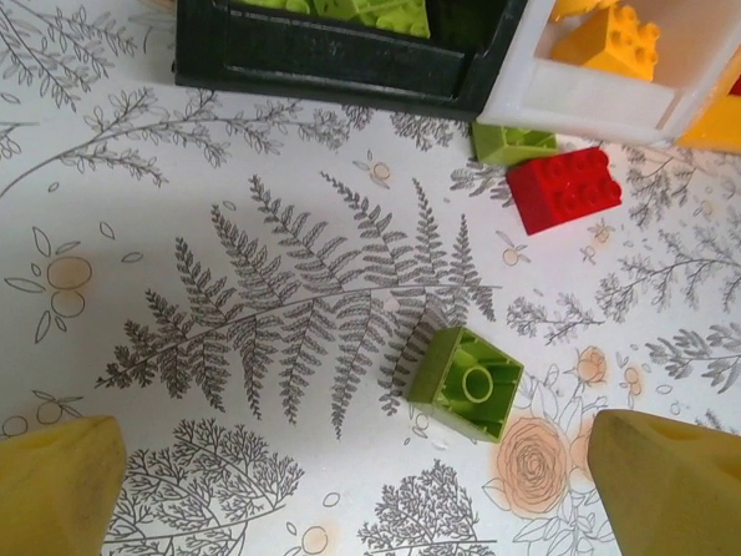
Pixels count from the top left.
Question: Once the picture is rotated 180 degrees, which would have the larger top-origin y pixel value, the red lego at pixel (564,188) or the green lego at pixel (467,383)?
Answer: the red lego

Question: With y measured upward from the image's bottom edge, is the y of the green lego at pixel (467,383) greater than the y of the red lego at pixel (564,188)?
Answer: no

